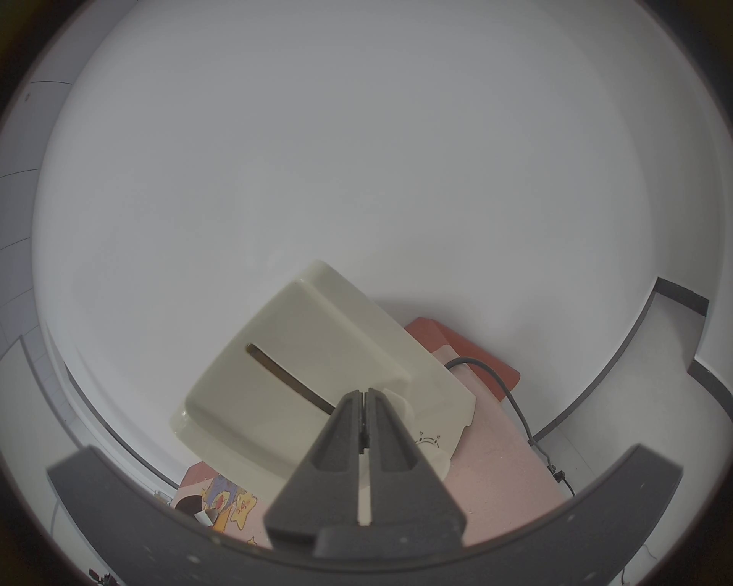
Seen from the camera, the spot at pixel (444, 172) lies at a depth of 9 in.
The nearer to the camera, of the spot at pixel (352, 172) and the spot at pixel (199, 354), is the spot at pixel (352, 172).
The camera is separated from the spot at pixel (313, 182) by 9 in.
